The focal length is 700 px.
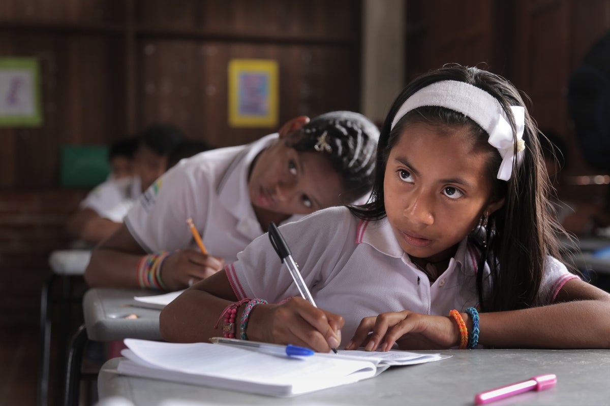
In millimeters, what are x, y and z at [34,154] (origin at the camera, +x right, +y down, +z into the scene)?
(-2020, -362, 5238)

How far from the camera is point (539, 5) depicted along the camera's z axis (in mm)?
4082

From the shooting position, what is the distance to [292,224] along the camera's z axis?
45.9 inches

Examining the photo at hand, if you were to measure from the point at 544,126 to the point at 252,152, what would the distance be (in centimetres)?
267

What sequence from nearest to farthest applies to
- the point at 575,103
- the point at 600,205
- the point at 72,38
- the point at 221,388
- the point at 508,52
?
1. the point at 221,388
2. the point at 575,103
3. the point at 600,205
4. the point at 508,52
5. the point at 72,38

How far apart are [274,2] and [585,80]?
3.20 meters

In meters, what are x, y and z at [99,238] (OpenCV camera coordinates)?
(-0.85, 0.15, 2.91)

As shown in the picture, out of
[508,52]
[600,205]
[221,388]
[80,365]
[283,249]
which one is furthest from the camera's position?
[508,52]

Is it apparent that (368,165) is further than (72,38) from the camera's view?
No

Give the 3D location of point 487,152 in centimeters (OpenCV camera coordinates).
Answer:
(29, -8, 111)

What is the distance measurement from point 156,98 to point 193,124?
35 centimetres

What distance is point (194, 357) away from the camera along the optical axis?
2.64ft

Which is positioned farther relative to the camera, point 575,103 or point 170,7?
point 170,7

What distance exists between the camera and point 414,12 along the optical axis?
5.63 metres

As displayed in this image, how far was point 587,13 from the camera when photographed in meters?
3.71

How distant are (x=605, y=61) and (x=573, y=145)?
115 cm

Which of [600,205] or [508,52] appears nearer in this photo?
[600,205]

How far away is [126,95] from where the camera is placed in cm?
524

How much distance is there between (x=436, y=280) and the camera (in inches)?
46.9

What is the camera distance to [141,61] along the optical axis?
5383 mm

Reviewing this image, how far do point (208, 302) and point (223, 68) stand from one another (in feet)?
15.1

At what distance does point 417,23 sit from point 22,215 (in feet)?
10.9

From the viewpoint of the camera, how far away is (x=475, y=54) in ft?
15.2
